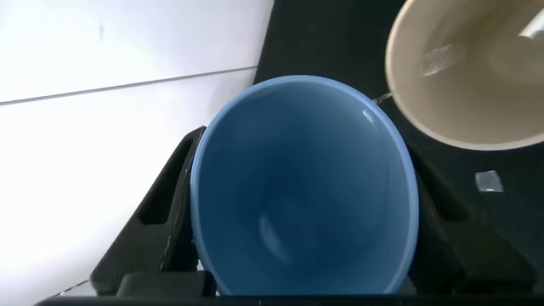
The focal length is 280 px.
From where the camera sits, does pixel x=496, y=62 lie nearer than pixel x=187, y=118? yes
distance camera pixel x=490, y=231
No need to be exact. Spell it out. seventy-one millimetres
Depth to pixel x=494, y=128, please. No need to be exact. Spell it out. one hundred thirty millimetres
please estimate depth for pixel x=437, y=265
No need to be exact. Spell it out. seventy-three millimetres
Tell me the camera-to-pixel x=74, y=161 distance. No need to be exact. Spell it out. three hundred sixty-six millimetres
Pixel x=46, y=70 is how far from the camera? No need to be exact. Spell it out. two hundred eighty-seven millimetres
